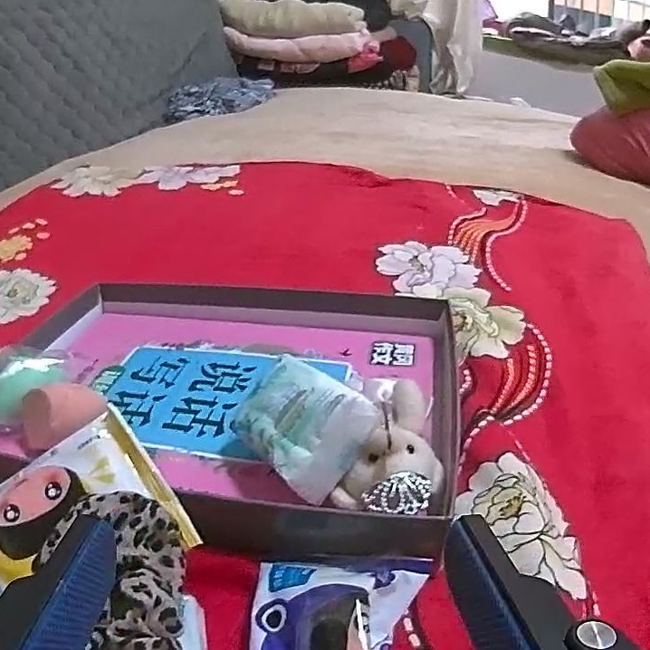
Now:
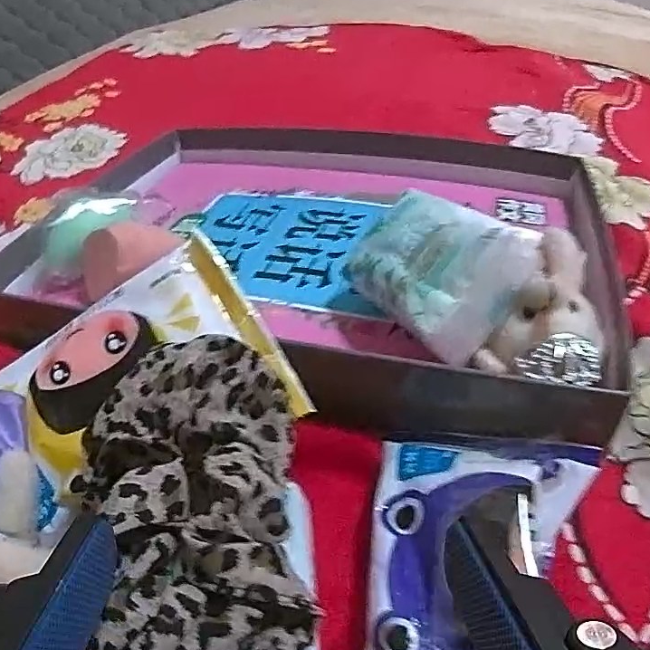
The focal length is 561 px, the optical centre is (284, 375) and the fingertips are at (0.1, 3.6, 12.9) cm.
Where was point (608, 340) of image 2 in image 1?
[445, 472]
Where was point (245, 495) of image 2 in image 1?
[149, 606]
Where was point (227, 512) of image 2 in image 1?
[136, 617]
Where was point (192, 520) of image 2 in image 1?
[113, 622]
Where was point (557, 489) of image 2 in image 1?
[391, 594]
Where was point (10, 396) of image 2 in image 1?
out of view
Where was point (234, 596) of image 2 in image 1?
out of view
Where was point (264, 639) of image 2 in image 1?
out of view
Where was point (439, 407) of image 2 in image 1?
[303, 536]
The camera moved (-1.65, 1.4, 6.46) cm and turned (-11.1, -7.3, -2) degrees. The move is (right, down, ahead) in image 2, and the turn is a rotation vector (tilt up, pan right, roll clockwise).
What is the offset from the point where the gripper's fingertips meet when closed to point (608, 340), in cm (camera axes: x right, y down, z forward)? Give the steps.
Match in image 1: (445, 472)
Lens distortion: too large to triangulate
Depth by eye ~ 19.6 cm
Right of the camera ~ 12.9 cm
Down from the camera ~ -1.4 cm
Offset = (right, down, depth) - fingertips = (12.9, -1.4, 19.6) - (0.1, 3.6, 12.9) = (12.8, -5.0, 6.7) cm
Between the fingers? no
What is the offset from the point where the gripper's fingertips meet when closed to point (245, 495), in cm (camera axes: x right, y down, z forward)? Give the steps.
Match in image 1: (149, 606)
Lens distortion: too large to triangulate
Depth by eye ~ 13.7 cm
Right of the camera = (x - centre x) * depth / focal length = (245 - 284) * 13.7 / 561 = -1.0 cm
Down from the camera = (y - centre y) * depth / focal length = (495 - 375) * 13.7 / 561 = 2.9 cm
Offset = (right, down, depth) - fingertips = (-1.0, 2.9, 13.7) - (0.1, 3.6, 12.9) = (-1.1, -0.7, 0.8) cm
Between the fingers? maybe
